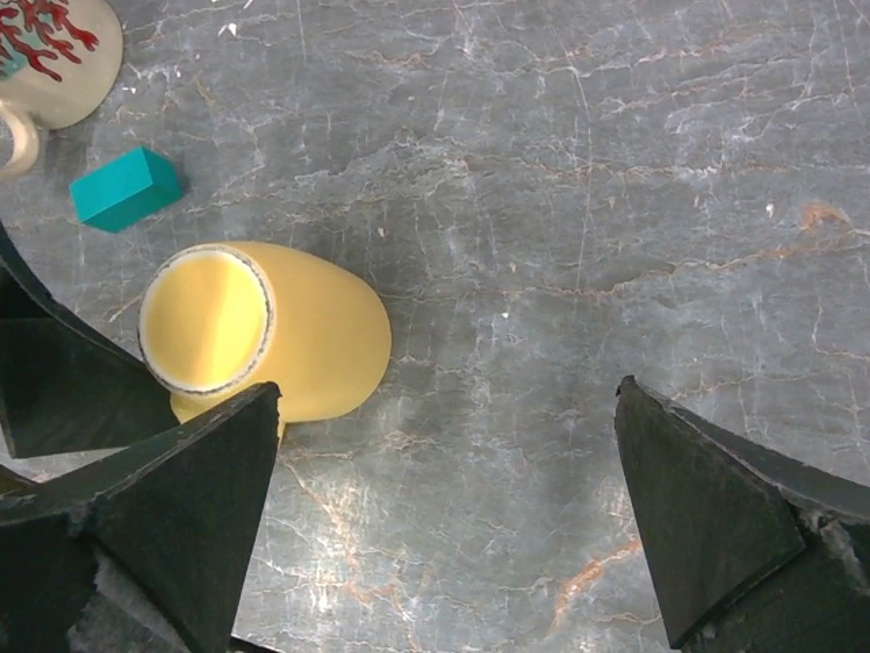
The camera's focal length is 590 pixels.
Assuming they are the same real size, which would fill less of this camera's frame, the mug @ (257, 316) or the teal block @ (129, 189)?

the teal block

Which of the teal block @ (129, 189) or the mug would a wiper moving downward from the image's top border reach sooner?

the teal block

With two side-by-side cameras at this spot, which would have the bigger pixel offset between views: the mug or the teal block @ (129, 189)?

the mug

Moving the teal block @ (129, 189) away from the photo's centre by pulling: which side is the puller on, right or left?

left

